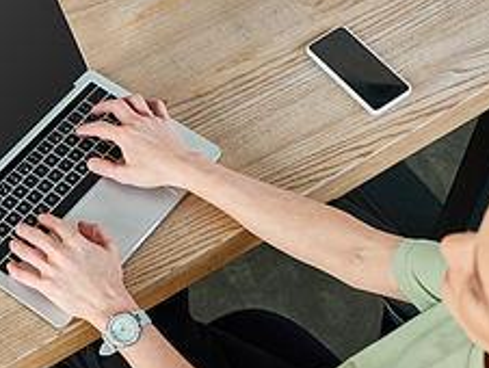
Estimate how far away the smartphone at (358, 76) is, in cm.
111.6
